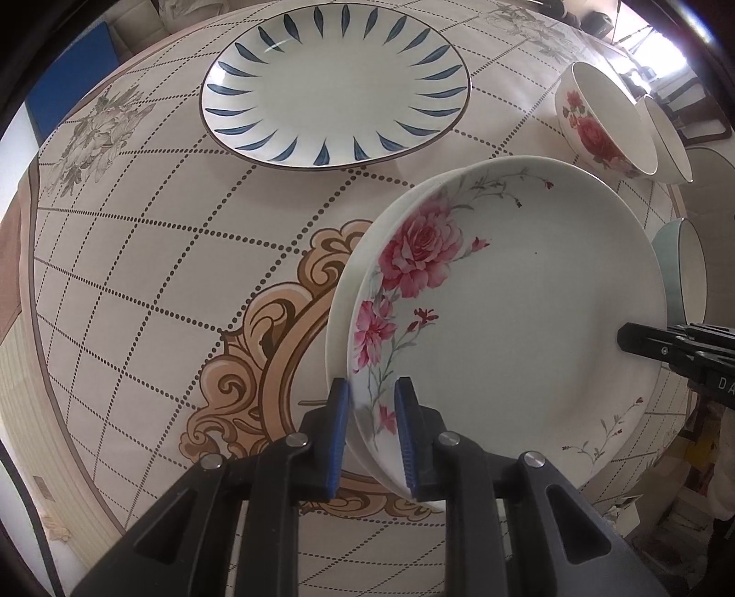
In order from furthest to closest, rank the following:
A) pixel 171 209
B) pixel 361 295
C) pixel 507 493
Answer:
pixel 171 209
pixel 361 295
pixel 507 493

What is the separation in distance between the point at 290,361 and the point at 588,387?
223 mm

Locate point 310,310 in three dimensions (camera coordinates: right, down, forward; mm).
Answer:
(-31, -2, 147)

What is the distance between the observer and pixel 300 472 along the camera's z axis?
6.8cm

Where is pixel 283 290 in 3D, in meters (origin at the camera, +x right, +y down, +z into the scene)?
(-0.046, -0.012, 0.146)

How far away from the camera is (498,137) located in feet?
0.493

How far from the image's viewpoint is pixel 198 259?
0.141m

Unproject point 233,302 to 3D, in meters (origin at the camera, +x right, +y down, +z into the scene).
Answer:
(-0.076, -0.006, 0.144)

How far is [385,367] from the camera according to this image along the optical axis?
0.452 feet

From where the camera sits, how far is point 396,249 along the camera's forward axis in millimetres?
122

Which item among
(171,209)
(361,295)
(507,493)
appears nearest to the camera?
(507,493)

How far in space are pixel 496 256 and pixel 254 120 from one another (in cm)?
17.3

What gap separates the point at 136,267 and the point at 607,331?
35.0cm

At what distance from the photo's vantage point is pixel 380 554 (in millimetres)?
156

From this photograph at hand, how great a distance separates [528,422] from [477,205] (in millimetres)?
143

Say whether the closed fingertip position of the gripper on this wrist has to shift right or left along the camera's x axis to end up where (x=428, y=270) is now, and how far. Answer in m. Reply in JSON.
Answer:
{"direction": "right", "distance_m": 0.031}

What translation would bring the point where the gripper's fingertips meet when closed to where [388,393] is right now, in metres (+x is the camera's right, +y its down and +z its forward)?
(0.010, 0.005, 0.006)

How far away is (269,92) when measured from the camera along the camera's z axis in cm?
13.8

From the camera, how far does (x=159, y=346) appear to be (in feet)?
0.463

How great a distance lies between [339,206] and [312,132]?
54mm

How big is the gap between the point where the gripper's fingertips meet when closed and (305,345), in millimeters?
42

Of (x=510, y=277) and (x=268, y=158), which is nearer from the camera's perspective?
(x=268, y=158)

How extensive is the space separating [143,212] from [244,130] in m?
0.089

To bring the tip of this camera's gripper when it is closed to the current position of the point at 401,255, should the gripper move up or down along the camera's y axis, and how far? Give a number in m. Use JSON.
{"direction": "up", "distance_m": 0.062}

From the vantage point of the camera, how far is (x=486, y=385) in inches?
6.02

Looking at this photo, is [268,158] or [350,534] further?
[350,534]
